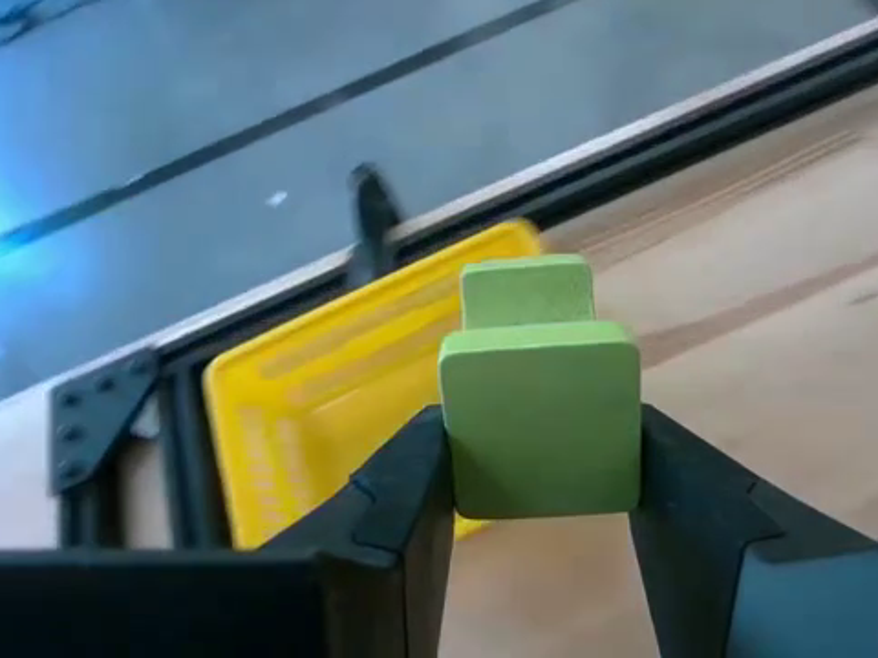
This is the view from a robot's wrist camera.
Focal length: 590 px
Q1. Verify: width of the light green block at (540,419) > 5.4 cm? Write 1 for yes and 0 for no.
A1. 0

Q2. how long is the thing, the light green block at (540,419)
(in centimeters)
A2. 4.5

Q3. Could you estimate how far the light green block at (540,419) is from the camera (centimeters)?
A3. 9.1

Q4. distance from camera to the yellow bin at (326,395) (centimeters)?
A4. 29.2

